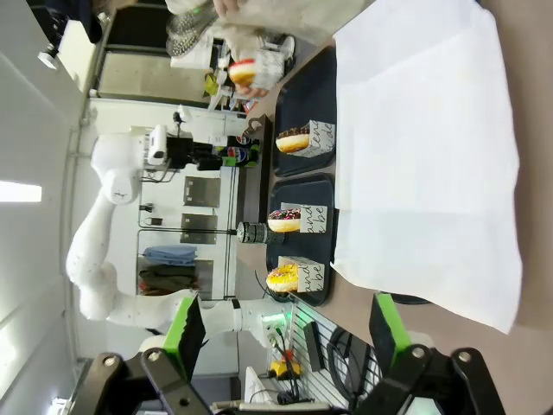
[INFO] measured depth of the point at [172, 243]: 4.57 metres.
[INFO] distance between the point at [59, 130] and the point at [172, 243]: 2.37 metres.
[INFO] extra depth of the point at [59, 130] over the point at [370, 79]: 2.92 metres.
